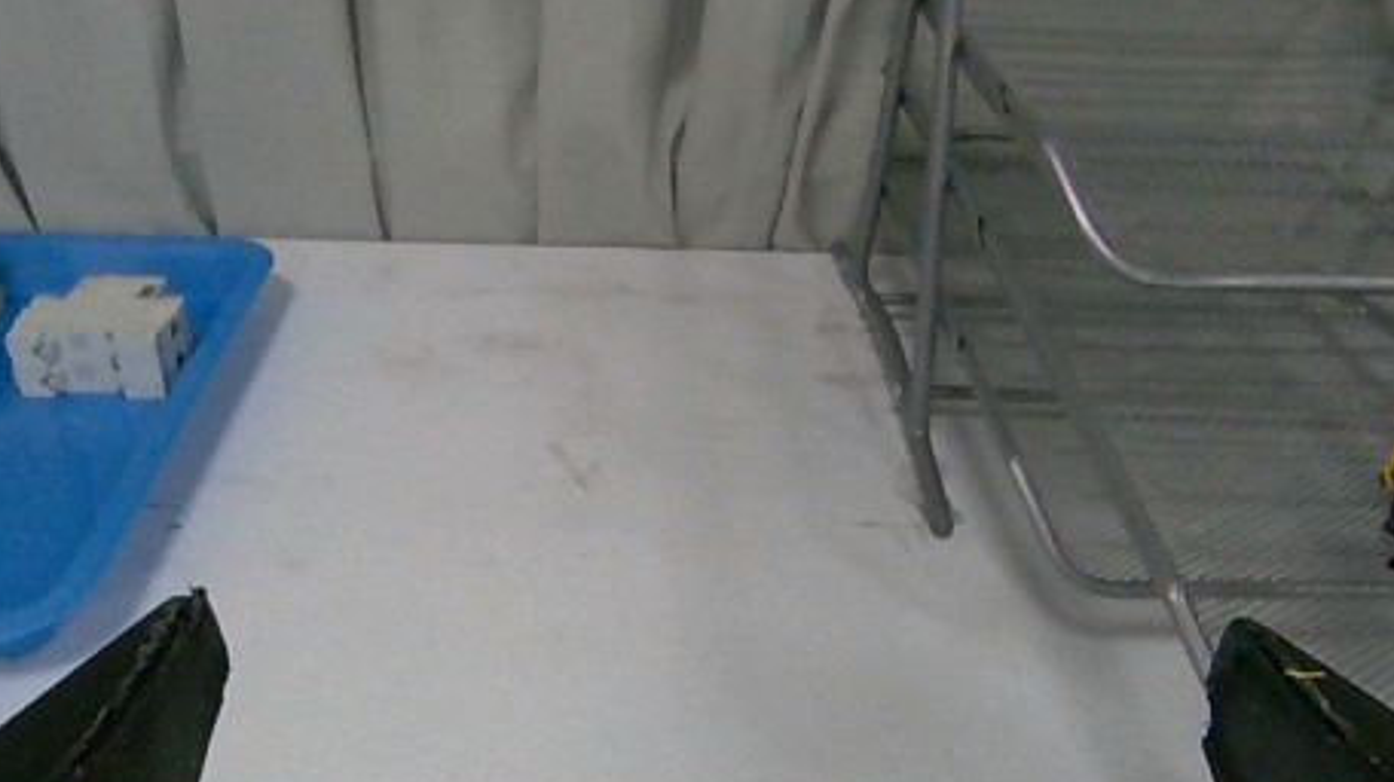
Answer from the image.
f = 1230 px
Input: Is the white breaker block near (114, 334) less than 20 centimetres wide?
Output: yes
Input: State whether the rack near (1337, 120) lies to the right or left of the white breaker block near (114, 334) as seen in the image.
Output: right
Input: Toward the white breaker block near (114, 334) in the image: is the rack near (1337, 120) moved up or down?
Output: down
